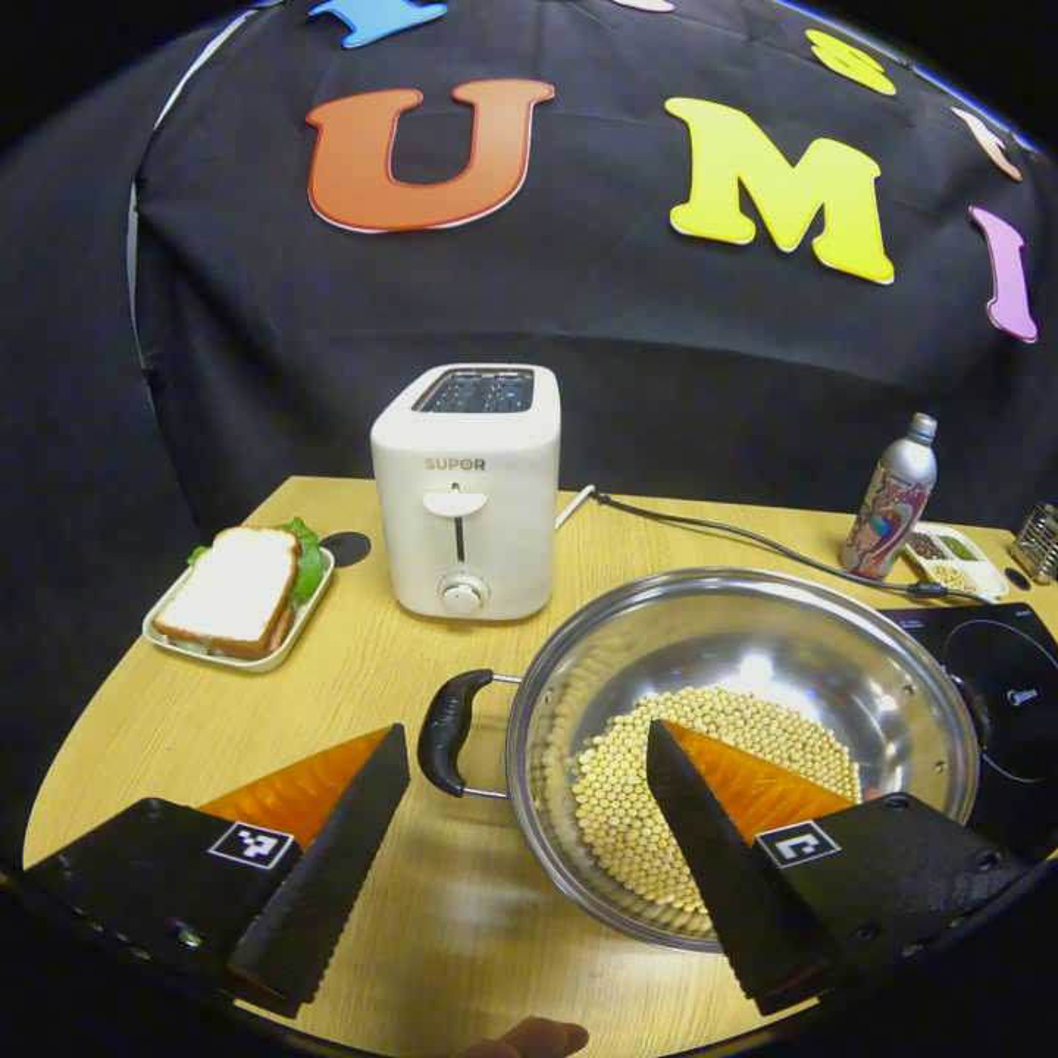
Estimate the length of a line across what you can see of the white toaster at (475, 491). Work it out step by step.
True size ≈ 10.8 cm
Opposite edges: (379, 491), (557, 491)
Apparent size = 557 - 379 = 178 px
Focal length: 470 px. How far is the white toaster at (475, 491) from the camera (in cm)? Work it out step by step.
Depth = focal length · true size / apparent size = 470 · 10.8 / 178 = 28.5 cm
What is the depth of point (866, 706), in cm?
22.7
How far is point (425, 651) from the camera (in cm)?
30.8
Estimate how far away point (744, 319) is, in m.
0.49
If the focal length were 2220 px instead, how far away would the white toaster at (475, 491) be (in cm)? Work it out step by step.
Depth = focal length · true size / apparent size = 2220 · 10.8 / 178 = 134.7 cm
